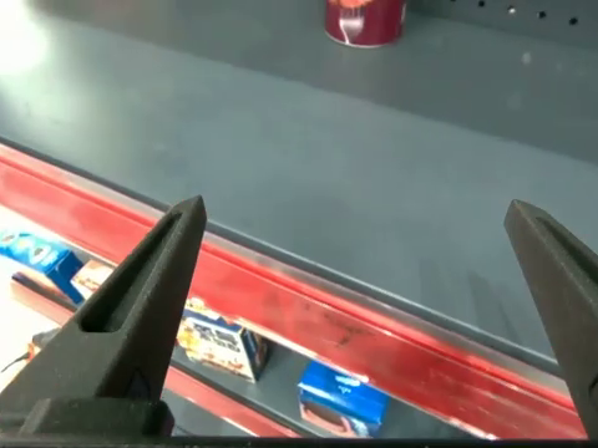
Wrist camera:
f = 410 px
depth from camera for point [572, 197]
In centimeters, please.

22.4

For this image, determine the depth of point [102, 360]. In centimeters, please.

7.2

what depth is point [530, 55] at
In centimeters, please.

31.0

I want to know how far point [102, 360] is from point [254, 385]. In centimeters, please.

49.9

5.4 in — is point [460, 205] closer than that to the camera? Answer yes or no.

no

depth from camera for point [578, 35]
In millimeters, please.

323

